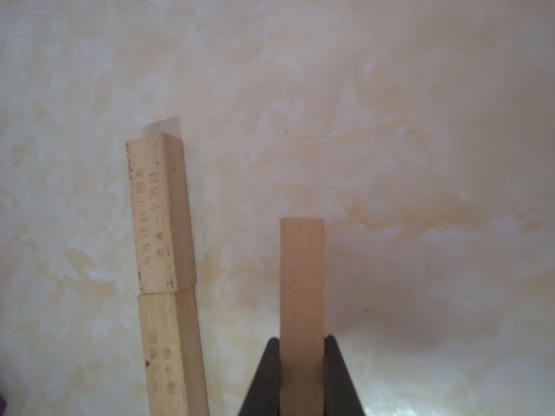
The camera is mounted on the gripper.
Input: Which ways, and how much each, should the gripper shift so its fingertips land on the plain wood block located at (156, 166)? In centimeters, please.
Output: left by 7.2; up by 4.8; forward by 6.2
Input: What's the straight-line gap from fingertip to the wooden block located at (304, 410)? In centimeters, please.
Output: 2.2
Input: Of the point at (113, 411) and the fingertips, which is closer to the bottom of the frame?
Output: the point at (113, 411)
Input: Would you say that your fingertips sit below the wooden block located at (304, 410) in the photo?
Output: no
